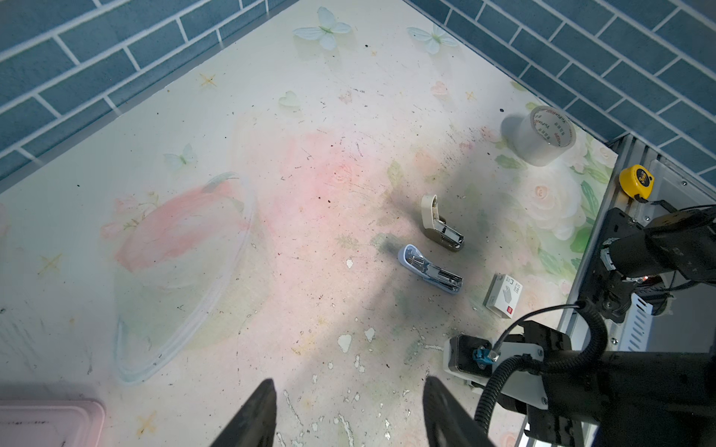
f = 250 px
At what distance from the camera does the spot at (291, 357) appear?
31.6cm.
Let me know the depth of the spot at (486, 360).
22.0cm.
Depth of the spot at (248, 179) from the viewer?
38.0cm.
